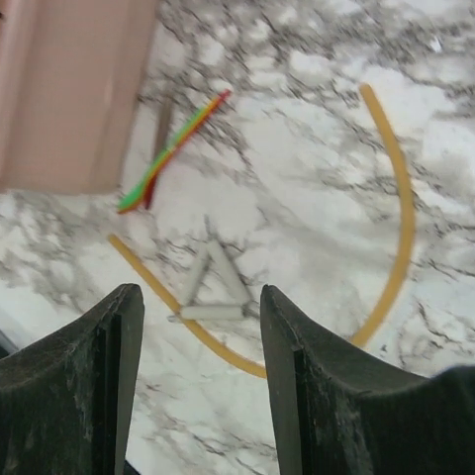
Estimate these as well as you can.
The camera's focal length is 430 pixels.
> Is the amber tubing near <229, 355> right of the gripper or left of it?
Right
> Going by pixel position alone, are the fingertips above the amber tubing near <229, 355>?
Yes
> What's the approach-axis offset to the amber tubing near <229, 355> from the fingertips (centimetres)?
Approx. 6.4 cm
